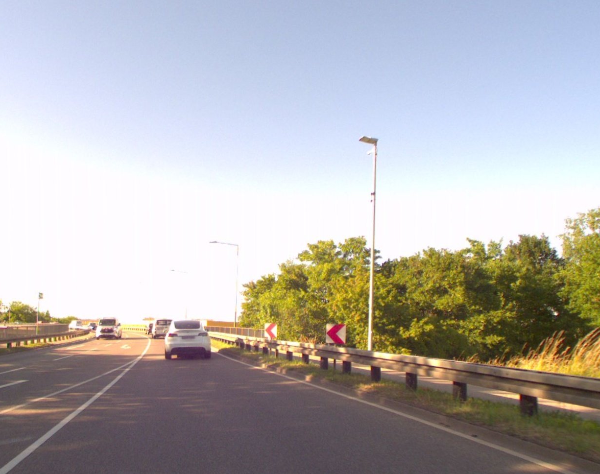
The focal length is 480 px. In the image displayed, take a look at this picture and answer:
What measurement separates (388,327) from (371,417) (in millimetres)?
21572

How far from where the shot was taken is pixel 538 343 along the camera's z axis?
47952 millimetres

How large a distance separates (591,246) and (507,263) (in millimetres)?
5722

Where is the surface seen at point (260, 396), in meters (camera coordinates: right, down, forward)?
(-0.80, 3.18, 9.34)

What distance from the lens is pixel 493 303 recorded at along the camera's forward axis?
3937 centimetres

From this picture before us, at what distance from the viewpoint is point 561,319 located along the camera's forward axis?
1971 inches

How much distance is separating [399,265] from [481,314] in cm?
693

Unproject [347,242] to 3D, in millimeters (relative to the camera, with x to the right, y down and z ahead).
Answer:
(3523, 675, 43262)

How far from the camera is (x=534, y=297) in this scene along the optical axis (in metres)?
47.0

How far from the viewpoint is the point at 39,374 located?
12836mm

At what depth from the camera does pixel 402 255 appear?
42.5 metres

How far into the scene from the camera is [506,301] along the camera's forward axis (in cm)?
3846

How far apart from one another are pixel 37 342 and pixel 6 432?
2978cm

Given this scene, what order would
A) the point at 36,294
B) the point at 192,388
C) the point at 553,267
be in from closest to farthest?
1. the point at 192,388
2. the point at 36,294
3. the point at 553,267

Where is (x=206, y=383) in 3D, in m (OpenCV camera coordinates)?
(-2.33, 3.56, 11.24)

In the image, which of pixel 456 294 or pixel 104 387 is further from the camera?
pixel 456 294

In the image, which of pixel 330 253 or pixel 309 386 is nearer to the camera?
pixel 309 386

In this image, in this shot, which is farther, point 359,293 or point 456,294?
point 456,294

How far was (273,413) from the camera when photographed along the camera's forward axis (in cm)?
762

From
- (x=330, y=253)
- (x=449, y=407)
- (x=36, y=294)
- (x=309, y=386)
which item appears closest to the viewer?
(x=449, y=407)

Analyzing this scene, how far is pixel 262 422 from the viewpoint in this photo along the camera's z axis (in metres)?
6.86

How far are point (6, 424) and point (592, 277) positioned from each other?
1673 inches

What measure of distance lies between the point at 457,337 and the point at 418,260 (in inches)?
411
